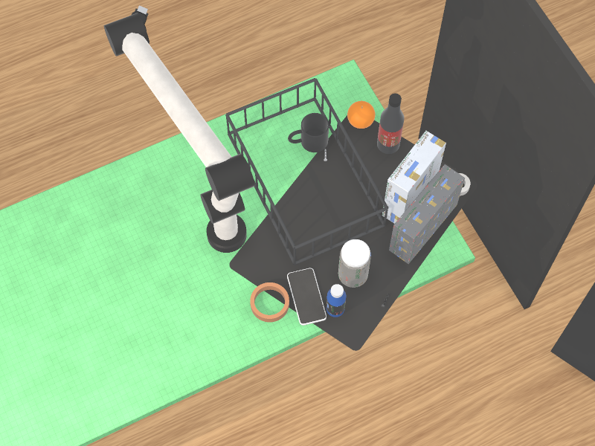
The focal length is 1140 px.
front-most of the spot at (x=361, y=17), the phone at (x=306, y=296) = The phone at (x=306, y=296).
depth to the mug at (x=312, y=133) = 3.02m.
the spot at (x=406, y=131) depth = 3.81m.
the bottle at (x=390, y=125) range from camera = 2.87m.
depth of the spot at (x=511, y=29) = 2.81m.
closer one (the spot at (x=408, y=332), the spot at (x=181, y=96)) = The spot at (x=181, y=96).
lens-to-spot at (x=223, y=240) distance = 2.85m.
